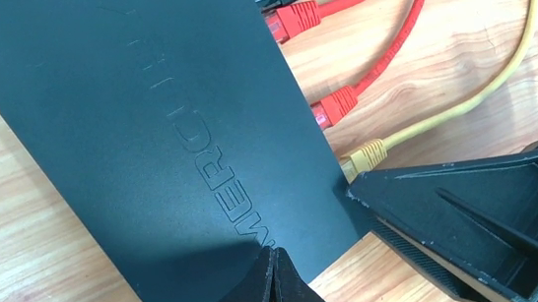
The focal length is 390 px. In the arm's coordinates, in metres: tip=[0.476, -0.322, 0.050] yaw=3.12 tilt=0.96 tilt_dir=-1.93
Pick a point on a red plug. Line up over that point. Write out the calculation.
Red plug: at (296, 18)
Where the gripper would land: (264, 258)
Gap right in the image: about 0.016 m
Gap up in the image: about 0.104 m
Image right, in the arm's axes = (cos(yaw), sin(yaw)) = (cos(3.12), sin(3.12)) = (-1.000, 0.022)
Image up, in the arm's axes = (-sin(yaw), cos(yaw)) = (-0.022, -1.000)
Move = gap right * image right + gap up * image up = 0.016 * (-1.000, 0.022) + 0.104 * (-0.022, -1.000) = (-0.018, -0.104) m
New position = tip + move = (0.476, -0.322) + (-0.018, -0.104) = (0.458, -0.426) m
Distance to move = sqrt((-0.018)^2 + (-0.104)^2) = 0.106 m
Lined up already (within 0.02 m)? 0.106 >= 0.02, so no
